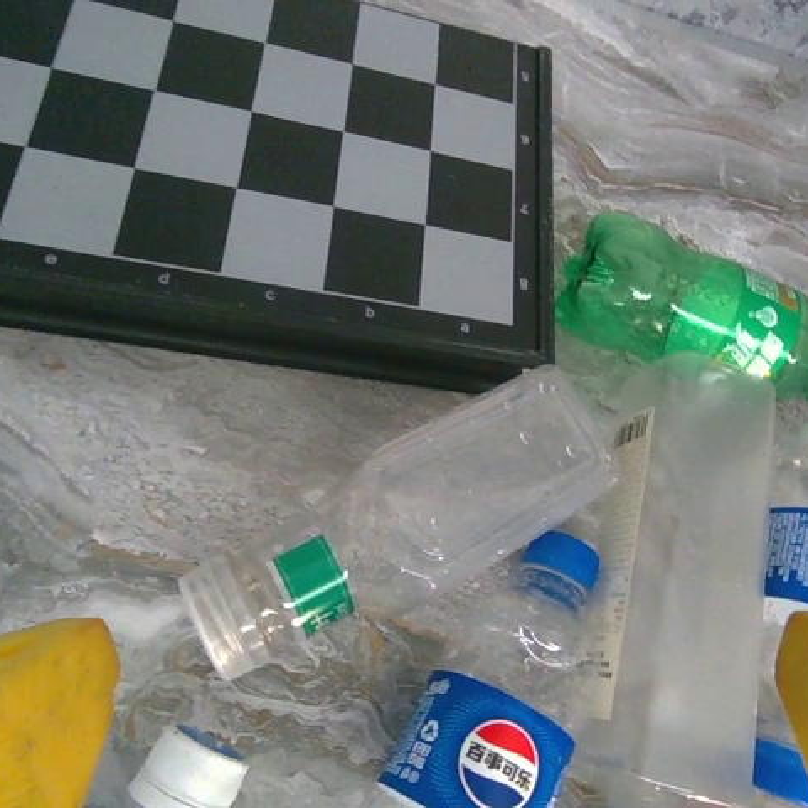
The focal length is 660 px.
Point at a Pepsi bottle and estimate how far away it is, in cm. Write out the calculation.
Pixel: (487, 741)
Edges: (447, 660), (575, 723)
Size in pixels = sqrt((575 - 447)**2 + (723 - 660)**2) = 143 px
Real size ~ 4.8 cm
Distance = focal length * real size / size in pixels = 660 * 4.8 / 143 = 22.2 cm
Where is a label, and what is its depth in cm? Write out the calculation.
Pixel: (312, 573)
Edges: (296, 548), (333, 622)
Size in pixels = sqrt((333 - 296)**2 + (622 - 548)**2) = 83 px
Real size ~ 2.9 cm
Distance = focal length * real size / size in pixels = 660 * 2.9 / 83 = 23.1 cm
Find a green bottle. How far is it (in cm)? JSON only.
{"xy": [645, 295], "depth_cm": 29.1}
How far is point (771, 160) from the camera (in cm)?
41.4
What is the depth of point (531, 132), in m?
0.317
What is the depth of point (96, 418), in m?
0.266
